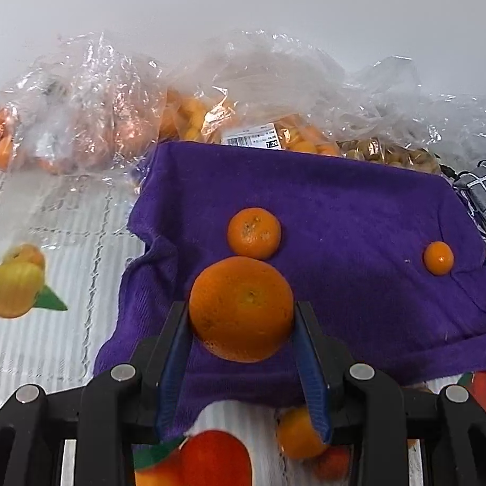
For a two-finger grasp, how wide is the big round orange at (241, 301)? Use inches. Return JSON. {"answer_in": 1.4}
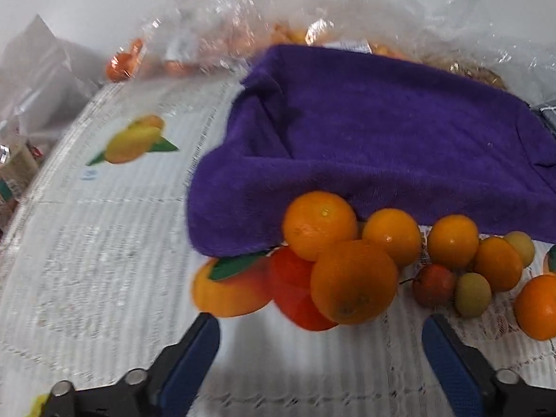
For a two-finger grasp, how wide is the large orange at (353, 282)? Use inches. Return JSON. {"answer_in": 1.6}
